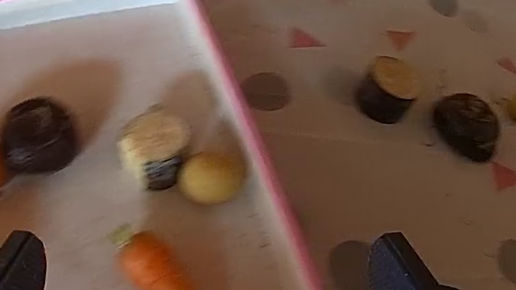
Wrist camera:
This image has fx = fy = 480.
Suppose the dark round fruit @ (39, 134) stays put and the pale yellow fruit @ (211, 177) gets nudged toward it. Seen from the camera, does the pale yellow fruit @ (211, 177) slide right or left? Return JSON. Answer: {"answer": "left"}
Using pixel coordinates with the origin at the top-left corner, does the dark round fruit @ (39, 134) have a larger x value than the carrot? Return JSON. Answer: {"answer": "no"}
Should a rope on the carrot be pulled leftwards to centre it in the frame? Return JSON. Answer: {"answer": "no"}
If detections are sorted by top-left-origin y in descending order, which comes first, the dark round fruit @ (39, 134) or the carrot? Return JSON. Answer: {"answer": "the carrot"}
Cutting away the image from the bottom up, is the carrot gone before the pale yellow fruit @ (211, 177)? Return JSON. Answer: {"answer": "yes"}
